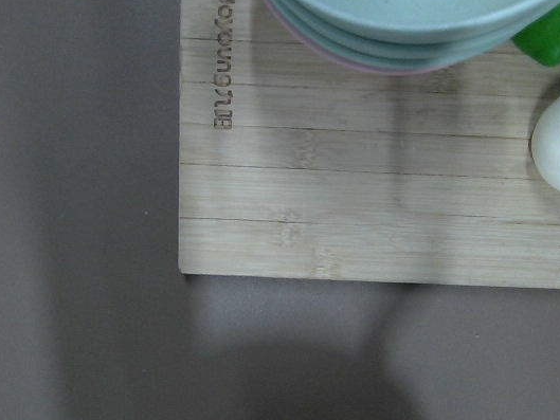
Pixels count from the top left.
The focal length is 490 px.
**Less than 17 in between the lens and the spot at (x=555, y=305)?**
yes

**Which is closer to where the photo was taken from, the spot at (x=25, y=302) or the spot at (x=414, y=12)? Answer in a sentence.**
Between the spot at (x=25, y=302) and the spot at (x=414, y=12), the lens is nearest to the spot at (x=414, y=12).

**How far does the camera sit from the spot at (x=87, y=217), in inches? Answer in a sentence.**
In this image, the depth of the spot at (x=87, y=217) is roughly 11.7 in.

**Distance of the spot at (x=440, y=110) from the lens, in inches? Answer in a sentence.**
The z-distance from the camera to the spot at (x=440, y=110) is 10.6 in.

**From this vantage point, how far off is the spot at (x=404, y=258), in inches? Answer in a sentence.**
The spot at (x=404, y=258) appears at a camera distance of 11.2 in.

